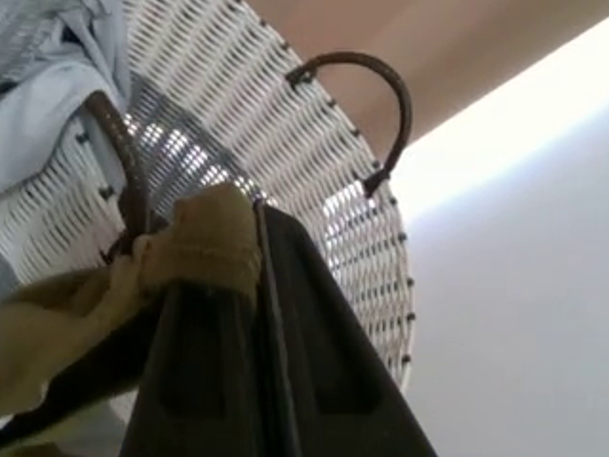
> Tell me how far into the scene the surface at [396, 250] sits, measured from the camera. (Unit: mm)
~605 mm
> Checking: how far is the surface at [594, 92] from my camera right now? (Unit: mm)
~906 mm
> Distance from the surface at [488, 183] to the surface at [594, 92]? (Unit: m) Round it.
~0.18 m
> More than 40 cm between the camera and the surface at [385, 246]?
yes
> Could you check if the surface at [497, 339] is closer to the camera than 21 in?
no
